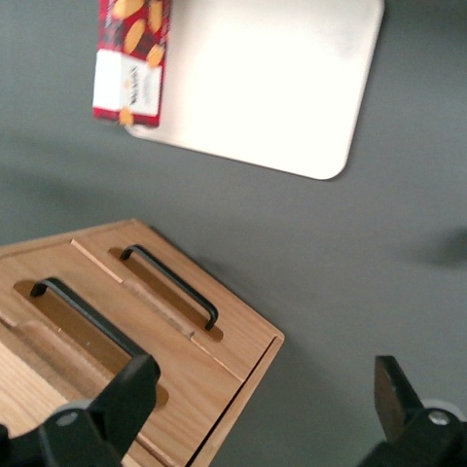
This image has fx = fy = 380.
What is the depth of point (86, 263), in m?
0.499
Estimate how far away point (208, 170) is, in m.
0.618
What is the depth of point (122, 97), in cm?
52.4
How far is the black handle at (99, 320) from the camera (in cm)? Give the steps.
Actual size ≈ 12.6 cm
Edges: (37, 282), (135, 342)
Apparent size = √((135 − 37)² + (342 − 282)²) = 115 px
Depth = focal length × actual size / apparent size = 380 × 12.6 / 115 = 41.6 cm
